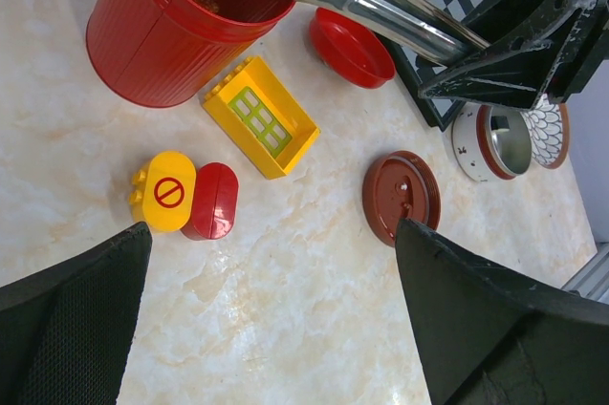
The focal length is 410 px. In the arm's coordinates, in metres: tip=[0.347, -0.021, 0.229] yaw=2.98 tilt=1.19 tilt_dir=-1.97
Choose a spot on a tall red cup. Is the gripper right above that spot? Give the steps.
Tall red cup: pixel (163, 44)
Going straight down, the gripper lands at: (137, 258)
Error right in the image ≈ -0.021 m, ignoring height (the point only appears right of the landing spot because of the viewpoint)
Error up in the image ≈ 0.124 m
Image right, in the arm's axes = (cos(yaw), sin(yaw)) = (cos(2.98), sin(2.98)) = (-0.987, 0.161)
Image up, in the arm's axes = (-sin(yaw), cos(yaw)) = (-0.161, -0.987)
Move = error right * image right + error up * image up = -0.021 * (-0.987, 0.161) + 0.124 * (-0.161, -0.987) = (0.001, -0.126) m
Goal = tip + move = (0.347, -0.021) + (0.001, -0.126) = (0.348, -0.147) m
Distance to move = sqrt(0.001^2 + (-0.126)^2) = 0.126 m
Lined up (within 0.02 m)? 0.126 >= 0.02, so no
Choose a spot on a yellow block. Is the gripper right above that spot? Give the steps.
Yellow block: pixel (160, 200)
Going straight down, the gripper lands at: (137, 258)
Error right in the image ≈ 0.005 m
Error up in the image ≈ 0.042 m
Image right, in the arm's axes = (cos(yaw), sin(yaw)) = (cos(2.98), sin(2.98)) = (-0.987, 0.161)
Image up, in the arm's axes = (-sin(yaw), cos(yaw)) = (-0.161, -0.987)
Move = error right * image right + error up * image up = 0.005 * (-0.987, 0.161) + 0.042 * (-0.161, -0.987) = (-0.012, -0.041) m
Goal = tip + move = (0.347, -0.021) + (-0.012, -0.041) = (0.335, -0.062) m
Distance to move = sqrt((-0.012)^2 + (-0.041)^2) = 0.043 m
Lined up (within 0.02 m)? 0.043 >= 0.02, so no
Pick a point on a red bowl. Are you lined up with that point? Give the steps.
Red bowl: pixel (340, 30)
Going straight down, the gripper lands at: (137, 258)
Error right in the image ≈ 0.206 m
Error up in the image ≈ 0.271 m
Image right, in the arm's axes = (cos(yaw), sin(yaw)) = (cos(2.98), sin(2.98)) = (-0.987, 0.161)
Image up, in the arm's axes = (-sin(yaw), cos(yaw)) = (-0.161, -0.987)
Move = error right * image right + error up * image up = 0.206 * (-0.987, 0.161) + 0.271 * (-0.161, -0.987) = (-0.247, -0.234) m
Goal = tip + move = (0.347, -0.021) + (-0.247, -0.234) = (0.100, -0.255) m
Distance to move = sqrt((-0.247)^2 + (-0.234)^2) = 0.340 m
Lined up (within 0.02 m)? 0.340 >= 0.02, so no
